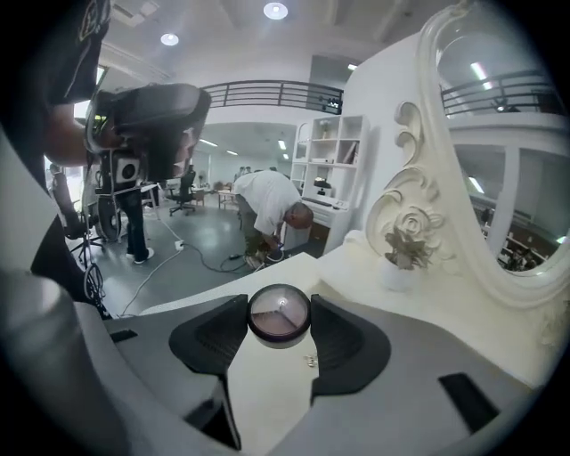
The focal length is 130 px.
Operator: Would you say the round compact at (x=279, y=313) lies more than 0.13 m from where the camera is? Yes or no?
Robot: No
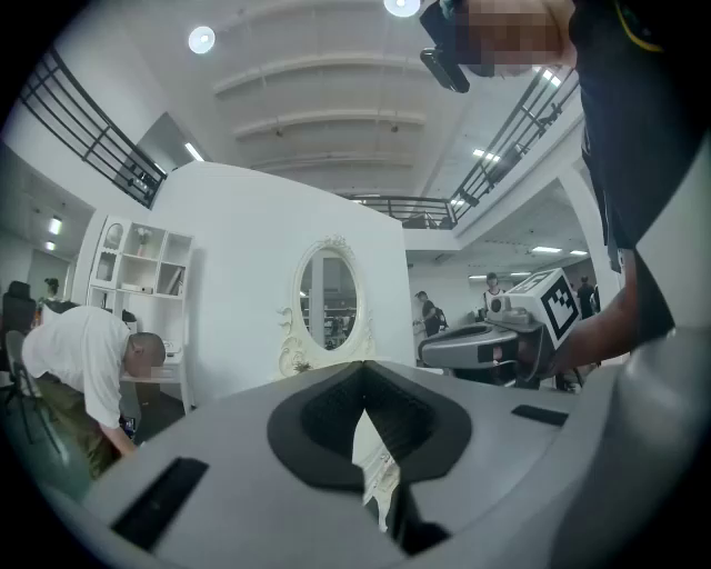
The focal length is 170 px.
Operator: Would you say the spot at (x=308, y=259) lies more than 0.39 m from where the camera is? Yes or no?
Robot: Yes
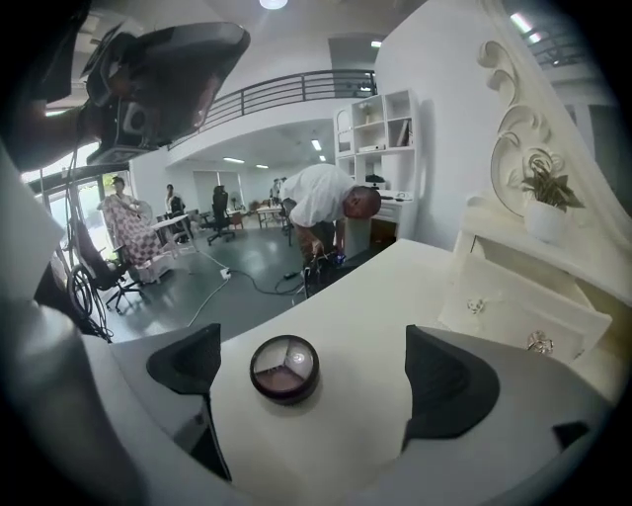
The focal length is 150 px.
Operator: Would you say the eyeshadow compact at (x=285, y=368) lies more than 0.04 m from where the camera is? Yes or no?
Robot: Yes
